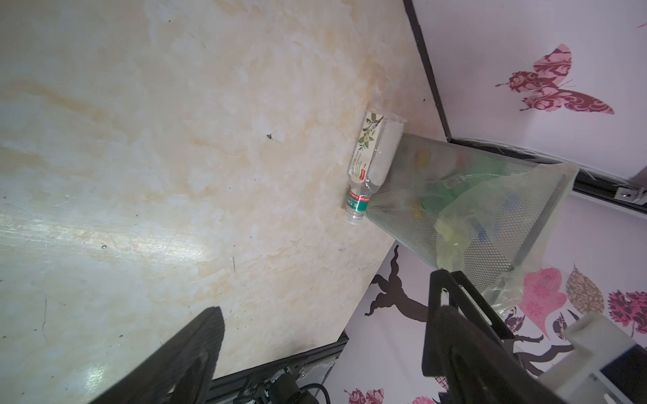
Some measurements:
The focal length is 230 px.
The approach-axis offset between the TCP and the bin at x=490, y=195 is 220 millimetres.
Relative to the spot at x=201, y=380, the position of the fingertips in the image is higher.
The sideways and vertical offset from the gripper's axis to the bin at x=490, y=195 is 236 millimetres to the right and 60 millimetres down.
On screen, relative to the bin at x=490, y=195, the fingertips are lower.
